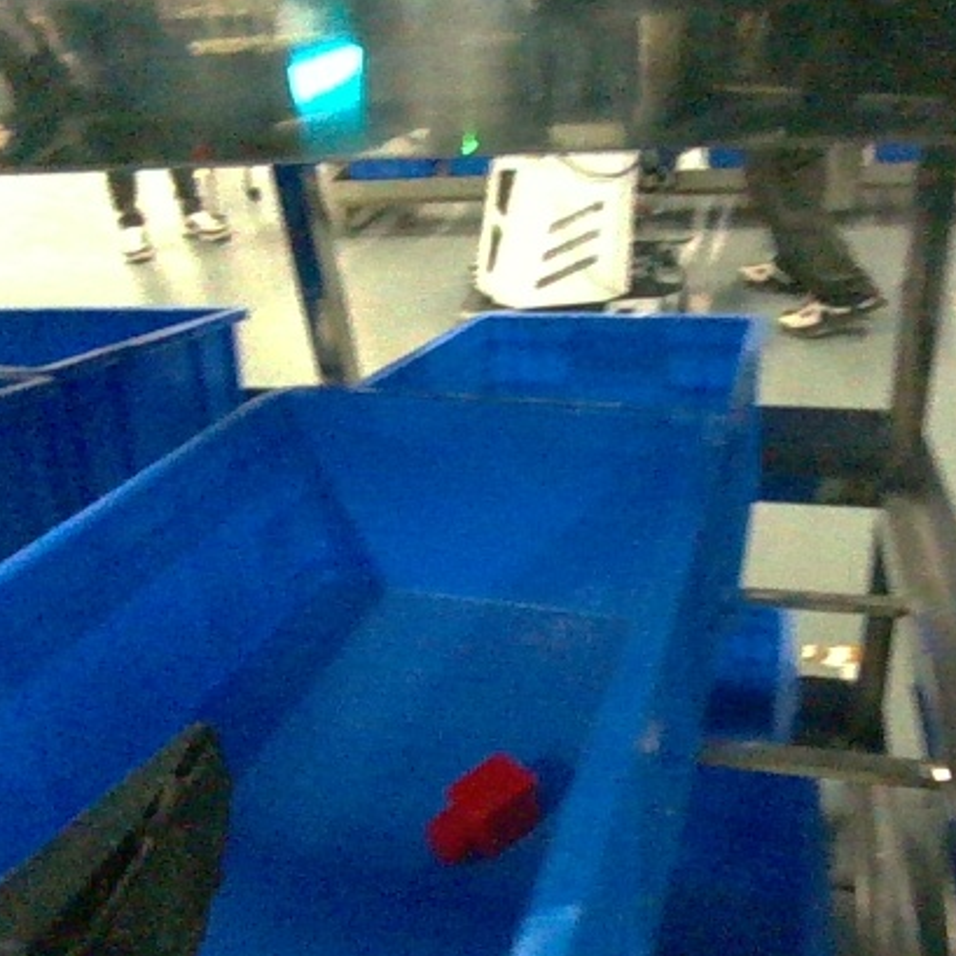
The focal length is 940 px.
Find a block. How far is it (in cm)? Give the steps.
Position in the image: (485, 809)
Edges: (439, 860), (530, 769)
Size in pixels = sqrt((530 - 439)**2 + (860 - 769)**2) = 129 px
Actual size ~ 6.4 cm
Distance from the camera = focal length * actual size / size in pixels = 940 * 6.4 / 129 = 46.6 cm
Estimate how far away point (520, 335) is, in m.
1.048
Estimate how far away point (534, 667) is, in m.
0.623
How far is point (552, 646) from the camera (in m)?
0.642
